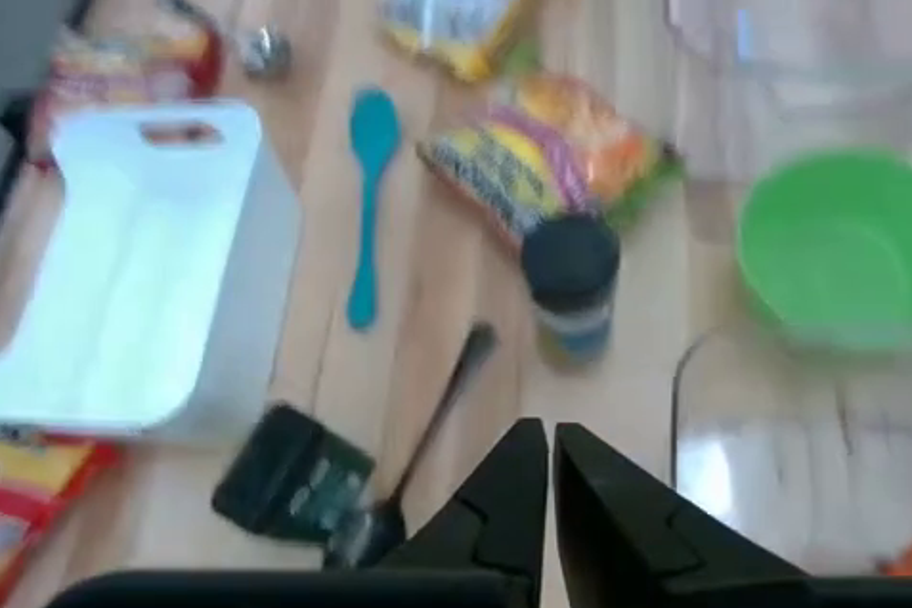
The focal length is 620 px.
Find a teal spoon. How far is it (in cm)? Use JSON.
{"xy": [371, 125], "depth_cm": 44.0}
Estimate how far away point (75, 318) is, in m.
0.39
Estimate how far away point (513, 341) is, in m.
0.38
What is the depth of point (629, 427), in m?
0.35
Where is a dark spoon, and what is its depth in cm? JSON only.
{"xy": [371, 530], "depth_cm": 32.3}
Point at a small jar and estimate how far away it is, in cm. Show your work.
Location: (572, 245)
Opposite edges: (530, 289), (614, 289)
Apparent size = 614 - 530 = 84 px
Physical size ≈ 3.7 cm
Distance = focal length · physical size / apparent size = 620 · 3.7 / 84 = 27.3 cm
